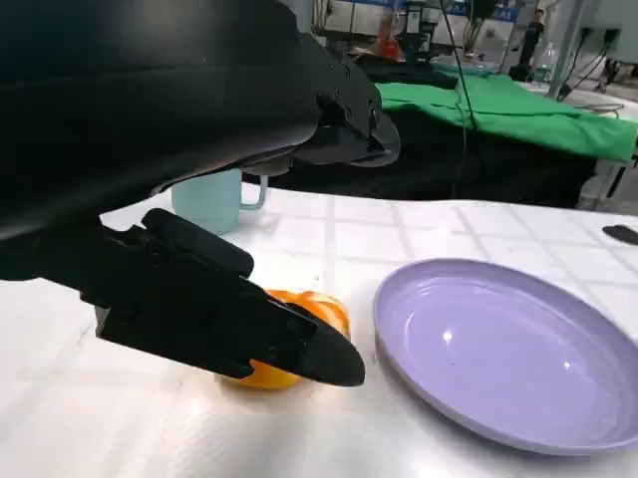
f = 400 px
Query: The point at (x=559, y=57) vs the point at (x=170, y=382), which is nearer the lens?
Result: The point at (x=170, y=382).
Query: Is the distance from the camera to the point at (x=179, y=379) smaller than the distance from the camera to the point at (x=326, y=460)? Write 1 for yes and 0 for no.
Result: 0
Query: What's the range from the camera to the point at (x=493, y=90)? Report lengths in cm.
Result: 105.3 cm.
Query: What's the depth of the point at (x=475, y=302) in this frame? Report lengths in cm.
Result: 35.5 cm.
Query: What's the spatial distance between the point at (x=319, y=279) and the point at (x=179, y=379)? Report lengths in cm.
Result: 15.9 cm.
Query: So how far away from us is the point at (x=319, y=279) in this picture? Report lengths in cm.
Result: 37.5 cm.
